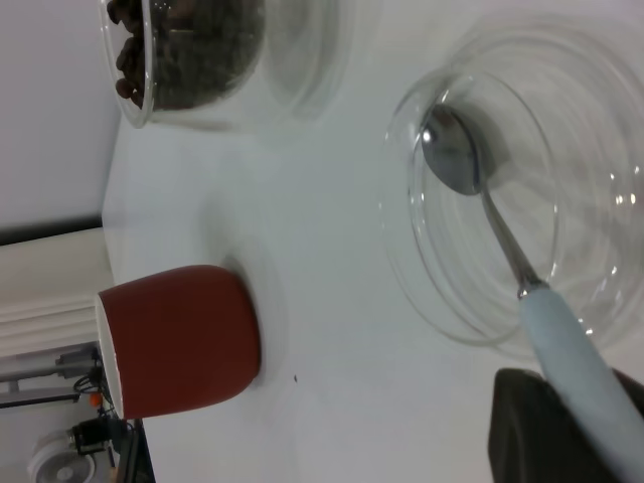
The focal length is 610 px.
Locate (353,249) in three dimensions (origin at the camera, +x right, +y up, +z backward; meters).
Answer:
(0.016, -0.001, -0.266)

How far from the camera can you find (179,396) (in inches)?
14.57

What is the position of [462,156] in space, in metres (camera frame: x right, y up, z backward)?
(0.044, 0.028, -0.187)

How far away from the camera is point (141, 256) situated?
0.72m

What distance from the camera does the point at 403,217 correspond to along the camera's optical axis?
228 mm

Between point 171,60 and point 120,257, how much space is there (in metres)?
0.68

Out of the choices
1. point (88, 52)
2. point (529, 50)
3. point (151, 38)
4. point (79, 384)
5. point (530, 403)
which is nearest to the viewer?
point (530, 403)

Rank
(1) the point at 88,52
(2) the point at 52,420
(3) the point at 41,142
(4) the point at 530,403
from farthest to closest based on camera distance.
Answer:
(2) the point at 52,420 > (3) the point at 41,142 > (1) the point at 88,52 > (4) the point at 530,403

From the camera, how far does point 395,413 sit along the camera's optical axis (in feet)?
0.85

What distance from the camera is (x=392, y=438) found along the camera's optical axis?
10.36 inches

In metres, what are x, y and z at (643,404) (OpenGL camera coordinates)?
(0.056, -0.027, -0.107)

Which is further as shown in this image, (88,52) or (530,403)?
(88,52)

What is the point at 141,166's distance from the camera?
2.074ft

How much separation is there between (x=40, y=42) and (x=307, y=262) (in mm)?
397

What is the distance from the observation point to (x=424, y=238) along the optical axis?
21.9cm

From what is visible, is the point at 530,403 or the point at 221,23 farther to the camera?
the point at 221,23

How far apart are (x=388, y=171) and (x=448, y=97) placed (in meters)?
0.04

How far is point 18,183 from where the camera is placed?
82.0 cm

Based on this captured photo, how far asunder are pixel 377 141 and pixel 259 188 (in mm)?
131

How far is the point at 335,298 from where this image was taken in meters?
0.29

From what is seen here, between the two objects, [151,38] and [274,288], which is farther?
[274,288]

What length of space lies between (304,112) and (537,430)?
0.21 metres

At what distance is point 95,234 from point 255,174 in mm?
725
